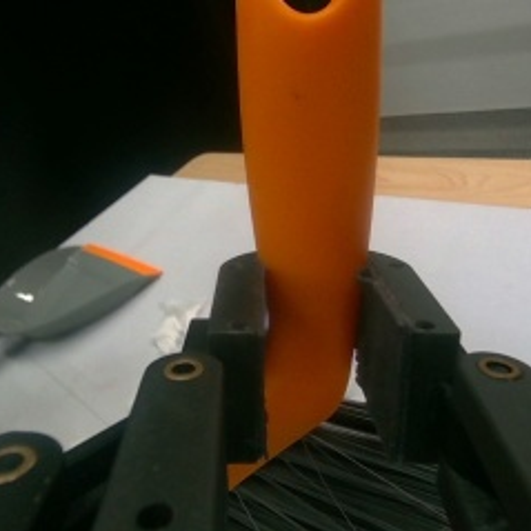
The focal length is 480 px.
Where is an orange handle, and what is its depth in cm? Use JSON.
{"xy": [309, 52], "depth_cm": 7.6}
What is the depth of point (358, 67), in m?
0.08
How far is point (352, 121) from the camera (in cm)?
8.2
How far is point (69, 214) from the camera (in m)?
1.04
